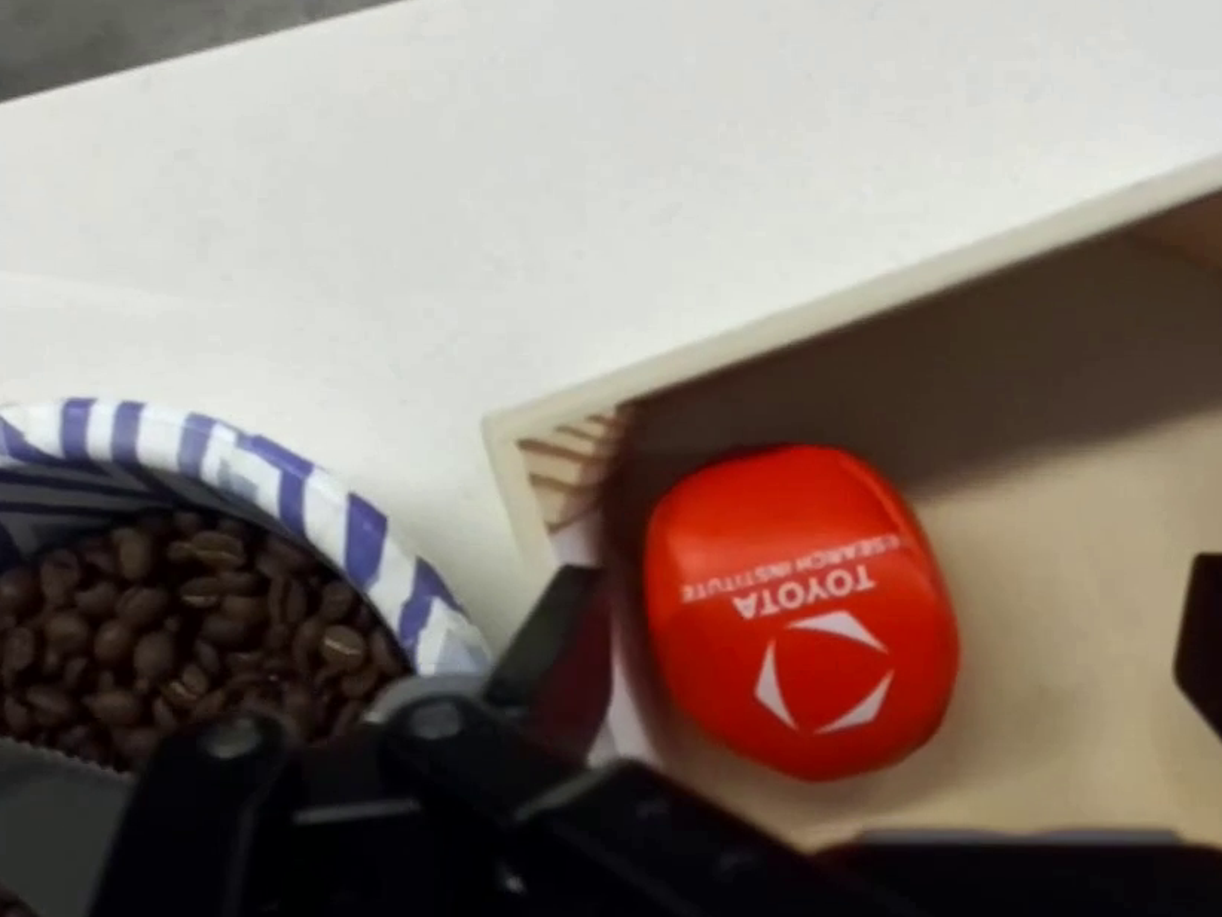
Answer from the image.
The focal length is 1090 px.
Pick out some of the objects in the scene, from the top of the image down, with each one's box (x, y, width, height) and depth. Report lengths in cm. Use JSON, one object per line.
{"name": "red ball", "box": [644, 446, 315, 334], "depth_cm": 16.3}
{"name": "coffee bean", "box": [110, 528, 48, 53], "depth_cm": 20.6}
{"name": "coffee bean", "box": [187, 529, 60, 42], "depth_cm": 20.6}
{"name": "coffee bean", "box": [39, 548, 44, 58], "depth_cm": 20.9}
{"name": "coffee bean", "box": [178, 575, 45, 34], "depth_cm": 21.1}
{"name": "coffee bean", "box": [73, 578, 49, 43], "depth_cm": 21.0}
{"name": "coffee bean", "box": [116, 586, 55, 44], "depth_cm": 20.8}
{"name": "coffee bean", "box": [43, 609, 49, 49], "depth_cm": 21.0}
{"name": "coffee bean", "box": [198, 612, 53, 37], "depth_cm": 21.3}
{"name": "coffee bean", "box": [92, 620, 45, 47], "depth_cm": 21.1}
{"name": "coffee bean", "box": [321, 624, 48, 46], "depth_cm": 20.4}
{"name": "coffee bean", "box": [3, 627, 39, 48], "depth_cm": 21.1}
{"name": "coffee bean", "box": [132, 630, 45, 52], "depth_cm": 21.0}
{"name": "coffee bean", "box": [25, 685, 54, 43], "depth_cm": 21.1}
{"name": "coffee bean", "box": [86, 690, 58, 37], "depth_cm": 21.1}

